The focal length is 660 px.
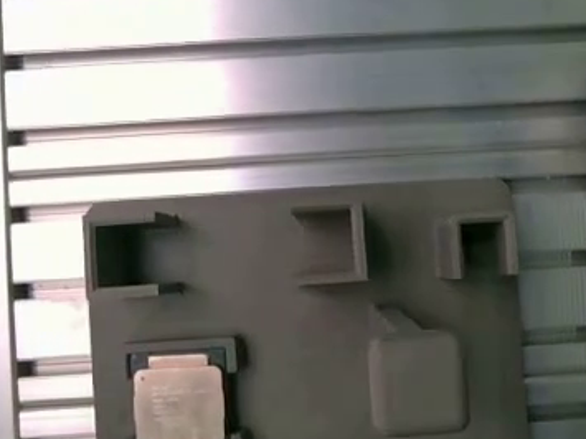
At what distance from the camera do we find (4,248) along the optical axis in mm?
351

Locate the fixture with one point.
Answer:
(306, 325)

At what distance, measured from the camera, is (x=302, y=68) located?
34.5cm

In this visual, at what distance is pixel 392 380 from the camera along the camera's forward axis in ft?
0.62

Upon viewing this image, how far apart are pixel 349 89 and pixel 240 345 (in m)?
0.14

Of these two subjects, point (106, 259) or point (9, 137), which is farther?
point (9, 137)

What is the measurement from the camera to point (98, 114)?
352 mm

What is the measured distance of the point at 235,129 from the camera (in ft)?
1.14

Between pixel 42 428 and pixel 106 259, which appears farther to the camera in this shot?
pixel 42 428

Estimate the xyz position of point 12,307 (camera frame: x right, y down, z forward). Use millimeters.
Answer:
(-145, 46, 352)

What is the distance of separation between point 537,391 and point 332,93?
7.44 inches

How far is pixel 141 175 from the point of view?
0.35m

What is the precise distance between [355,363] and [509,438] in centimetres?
8.8

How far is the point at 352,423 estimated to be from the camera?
0.33 metres

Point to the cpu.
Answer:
(177,405)

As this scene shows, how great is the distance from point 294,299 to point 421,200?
0.270ft

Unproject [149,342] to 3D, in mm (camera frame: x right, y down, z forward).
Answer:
(-70, 60, 327)

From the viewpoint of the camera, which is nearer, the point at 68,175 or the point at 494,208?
the point at 494,208

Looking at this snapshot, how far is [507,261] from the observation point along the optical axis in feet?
0.95
